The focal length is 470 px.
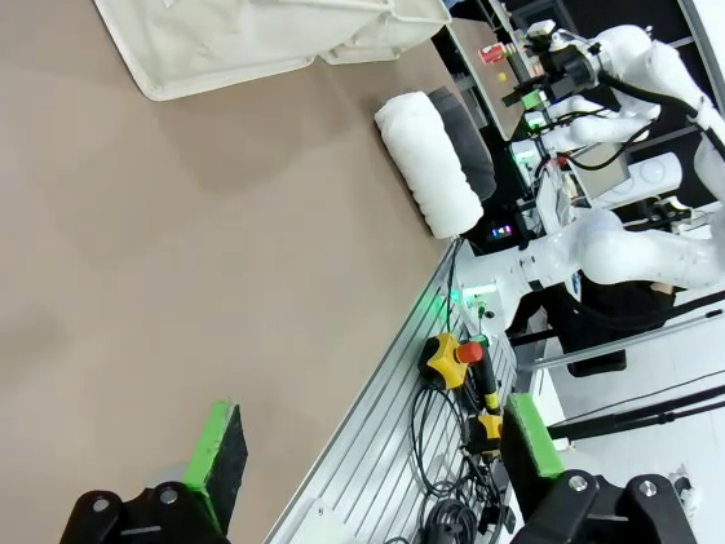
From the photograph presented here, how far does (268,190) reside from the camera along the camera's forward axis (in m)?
0.426

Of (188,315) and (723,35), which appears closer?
(188,315)

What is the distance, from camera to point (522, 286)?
1021 millimetres

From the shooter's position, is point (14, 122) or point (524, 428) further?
point (14, 122)

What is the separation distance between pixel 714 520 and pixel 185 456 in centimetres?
244.9

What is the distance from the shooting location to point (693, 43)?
311.8 centimetres

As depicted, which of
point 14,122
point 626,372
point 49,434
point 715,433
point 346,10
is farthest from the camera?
point 626,372

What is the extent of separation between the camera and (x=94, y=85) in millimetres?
295

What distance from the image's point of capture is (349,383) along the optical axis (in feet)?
1.442

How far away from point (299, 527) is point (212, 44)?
0.509 meters

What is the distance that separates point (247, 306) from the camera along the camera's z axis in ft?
1.196

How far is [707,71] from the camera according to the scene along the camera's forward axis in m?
3.059

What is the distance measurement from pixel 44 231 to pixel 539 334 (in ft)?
9.542

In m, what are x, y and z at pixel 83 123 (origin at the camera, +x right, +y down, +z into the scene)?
(-0.198, -0.106, 0.281)

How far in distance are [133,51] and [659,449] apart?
2.795 meters

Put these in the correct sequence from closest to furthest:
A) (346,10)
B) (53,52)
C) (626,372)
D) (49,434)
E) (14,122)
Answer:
(49,434) < (14,122) < (53,52) < (346,10) < (626,372)

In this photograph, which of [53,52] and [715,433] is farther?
[715,433]

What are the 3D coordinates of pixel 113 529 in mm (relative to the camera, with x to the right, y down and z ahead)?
(-55, 57, 82)

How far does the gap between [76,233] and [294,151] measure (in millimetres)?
260

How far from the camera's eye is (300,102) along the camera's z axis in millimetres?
508

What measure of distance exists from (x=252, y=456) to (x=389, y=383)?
0.447 m

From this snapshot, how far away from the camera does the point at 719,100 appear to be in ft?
9.991

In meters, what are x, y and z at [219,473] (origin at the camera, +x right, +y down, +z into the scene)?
(-0.038, 0.054, 0.113)
